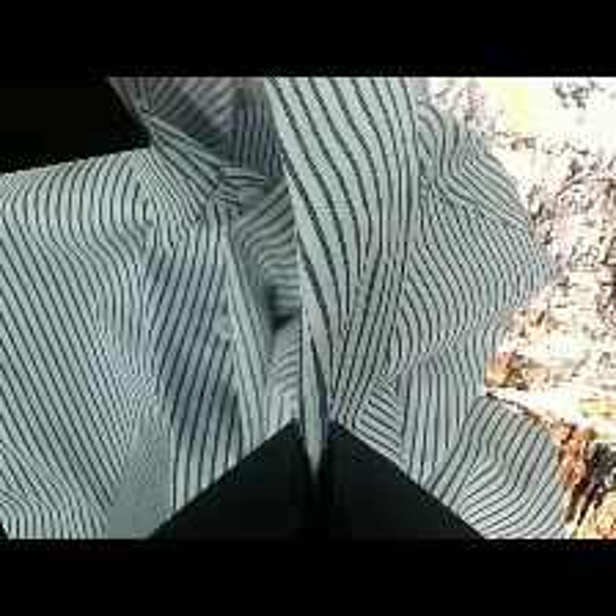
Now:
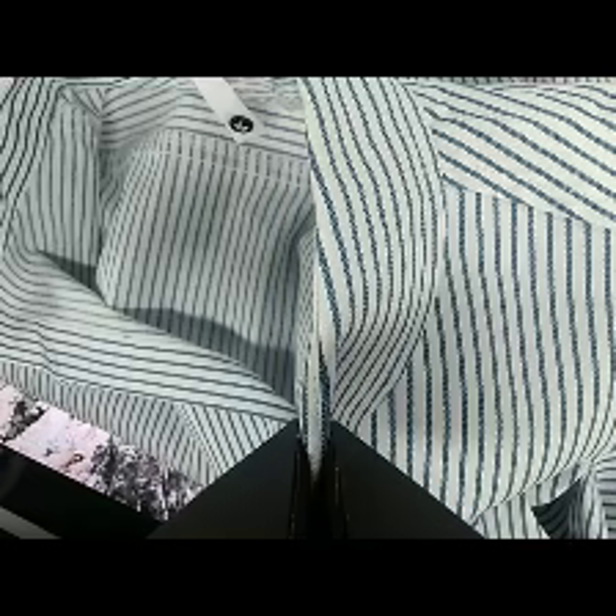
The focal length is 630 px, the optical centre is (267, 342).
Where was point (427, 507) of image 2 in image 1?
on the gripper
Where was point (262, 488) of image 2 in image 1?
on the gripper
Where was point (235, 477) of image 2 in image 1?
on the gripper
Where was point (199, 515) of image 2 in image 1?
on the gripper
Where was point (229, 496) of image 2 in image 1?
on the gripper
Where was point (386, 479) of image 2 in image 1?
on the gripper
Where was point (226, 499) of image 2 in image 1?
on the gripper
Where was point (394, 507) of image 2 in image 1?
on the gripper
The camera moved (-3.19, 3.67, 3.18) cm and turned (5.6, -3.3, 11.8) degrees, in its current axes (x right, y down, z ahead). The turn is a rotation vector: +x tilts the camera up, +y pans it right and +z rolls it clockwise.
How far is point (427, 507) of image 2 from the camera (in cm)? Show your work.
Match in image 1: it moves with the camera, so can't triangulate
Depth by eye: about 11.3 cm
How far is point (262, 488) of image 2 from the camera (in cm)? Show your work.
Match in image 1: it moves with the camera, so can't triangulate
Depth by eye: about 12.0 cm
